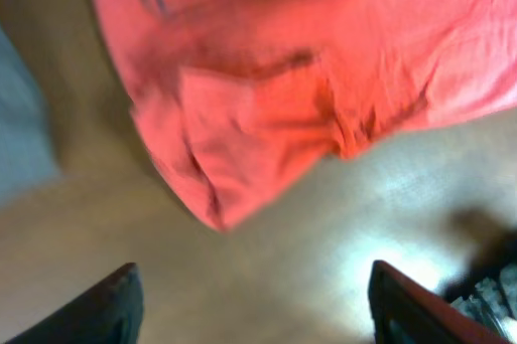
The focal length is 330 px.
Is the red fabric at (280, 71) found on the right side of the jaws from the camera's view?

yes

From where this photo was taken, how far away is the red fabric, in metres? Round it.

0.33 metres or so.

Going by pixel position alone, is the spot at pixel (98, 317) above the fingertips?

No.

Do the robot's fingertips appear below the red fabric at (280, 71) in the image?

Yes.

